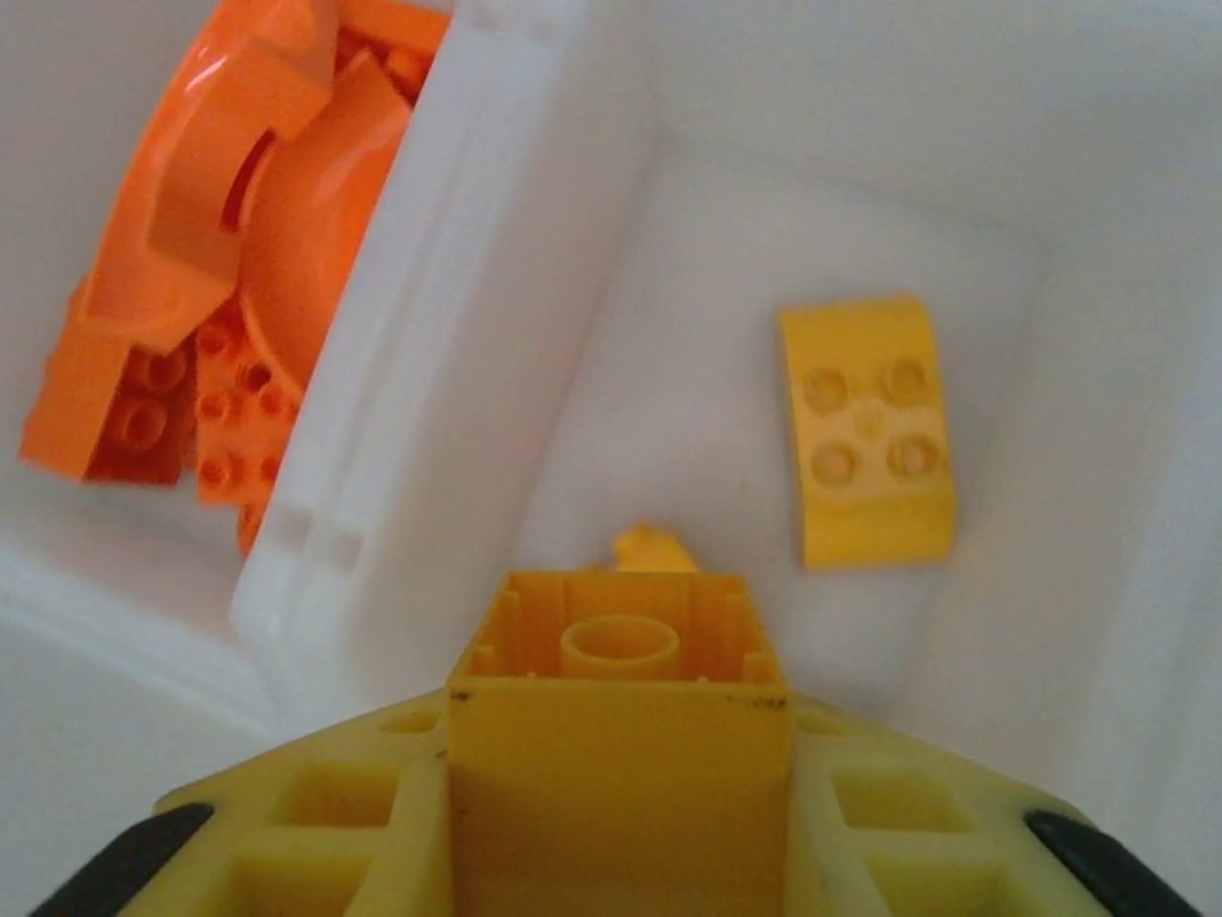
**Looking at the picture, what's the actual width of the yellow lego at (871, 447)? Give it in inches. Tell me briefly.**
1.2 in wide.

**What length does the yellow lego at (871, 447) have? Give it in inches. Tell me briefly.**
Around 2.3 in, longest side.

